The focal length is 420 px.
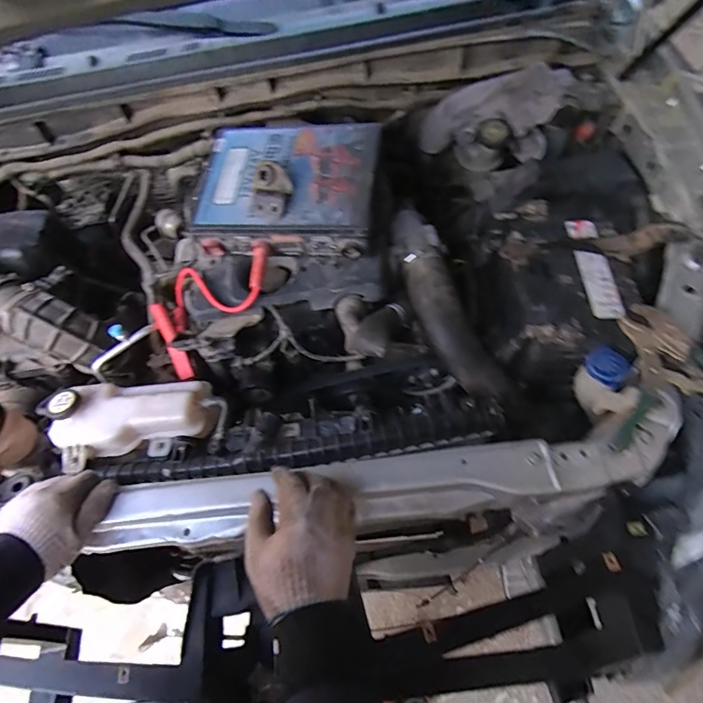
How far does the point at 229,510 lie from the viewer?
52.8 centimetres

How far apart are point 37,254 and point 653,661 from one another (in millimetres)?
1100

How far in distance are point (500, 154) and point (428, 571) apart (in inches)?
32.54

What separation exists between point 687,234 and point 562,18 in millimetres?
489

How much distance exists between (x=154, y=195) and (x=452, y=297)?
2.741ft

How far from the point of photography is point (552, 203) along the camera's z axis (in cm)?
72.8

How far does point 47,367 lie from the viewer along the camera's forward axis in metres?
0.737

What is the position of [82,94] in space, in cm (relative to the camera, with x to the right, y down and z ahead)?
(-53.3, -50.9, 83.7)

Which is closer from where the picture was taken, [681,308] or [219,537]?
[219,537]

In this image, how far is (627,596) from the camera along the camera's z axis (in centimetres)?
48.6

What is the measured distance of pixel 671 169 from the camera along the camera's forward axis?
27.45 inches

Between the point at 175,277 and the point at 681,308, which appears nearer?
the point at 681,308

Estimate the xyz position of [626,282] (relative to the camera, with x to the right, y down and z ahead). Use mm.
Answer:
(418, -105, 642)

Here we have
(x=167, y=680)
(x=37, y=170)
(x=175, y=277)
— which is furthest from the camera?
(x=37, y=170)

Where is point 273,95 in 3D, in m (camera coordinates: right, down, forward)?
(-0.150, -0.492, 0.811)

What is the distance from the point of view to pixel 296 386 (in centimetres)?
81.9

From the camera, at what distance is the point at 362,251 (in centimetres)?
65.6

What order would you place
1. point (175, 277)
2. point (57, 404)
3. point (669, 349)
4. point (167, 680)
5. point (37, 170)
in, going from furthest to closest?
1. point (37, 170)
2. point (175, 277)
3. point (57, 404)
4. point (669, 349)
5. point (167, 680)

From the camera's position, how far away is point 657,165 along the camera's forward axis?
723mm

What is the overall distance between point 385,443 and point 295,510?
0.202 meters

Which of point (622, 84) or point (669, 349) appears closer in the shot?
point (669, 349)

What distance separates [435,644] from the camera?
47.2cm

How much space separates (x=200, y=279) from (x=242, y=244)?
10.3 centimetres
